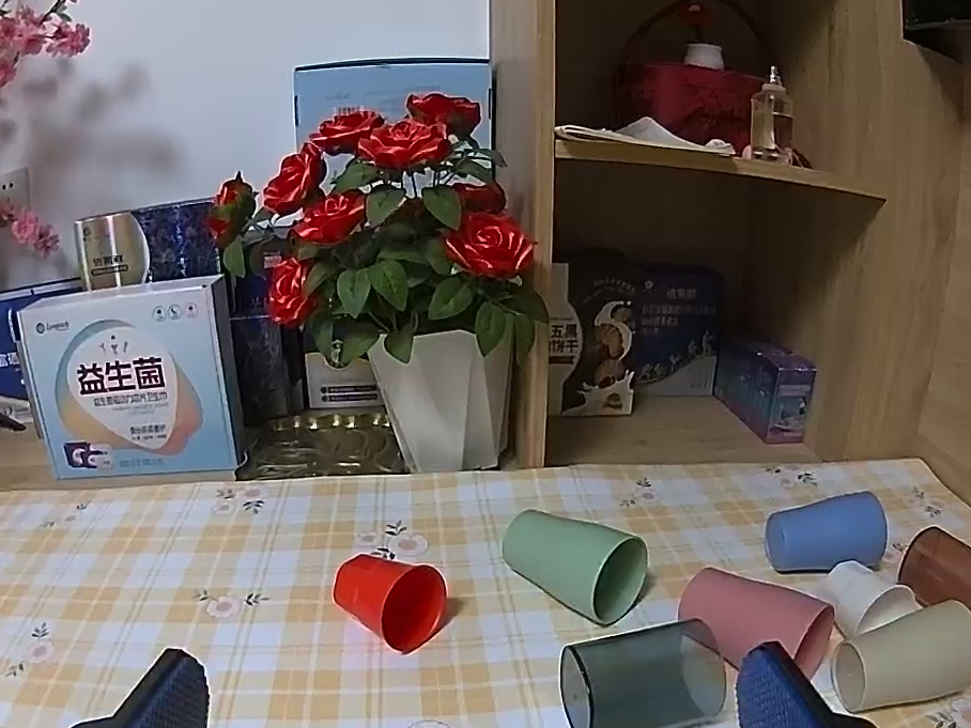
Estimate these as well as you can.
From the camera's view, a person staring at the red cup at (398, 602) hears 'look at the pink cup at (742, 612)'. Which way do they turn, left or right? right
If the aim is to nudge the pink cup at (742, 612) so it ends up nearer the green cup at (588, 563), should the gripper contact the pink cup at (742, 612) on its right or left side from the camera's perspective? right
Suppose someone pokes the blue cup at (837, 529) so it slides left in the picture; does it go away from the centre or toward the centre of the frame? toward the centre
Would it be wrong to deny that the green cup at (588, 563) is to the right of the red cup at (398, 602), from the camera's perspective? yes
